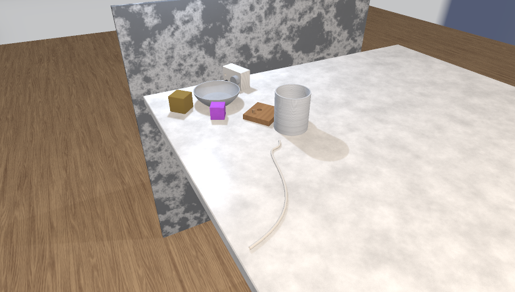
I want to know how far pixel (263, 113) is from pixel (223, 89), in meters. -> 0.200
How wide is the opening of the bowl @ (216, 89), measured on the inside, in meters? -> 0.133
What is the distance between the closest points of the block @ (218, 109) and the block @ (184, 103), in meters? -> 0.071
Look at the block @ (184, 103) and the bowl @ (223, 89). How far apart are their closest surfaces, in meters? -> 0.008
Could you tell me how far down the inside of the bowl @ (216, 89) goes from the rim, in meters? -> 0.030
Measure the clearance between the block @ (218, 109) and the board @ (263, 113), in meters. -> 0.051
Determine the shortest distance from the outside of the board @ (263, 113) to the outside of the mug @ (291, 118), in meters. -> 0.006
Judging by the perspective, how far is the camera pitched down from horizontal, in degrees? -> 34
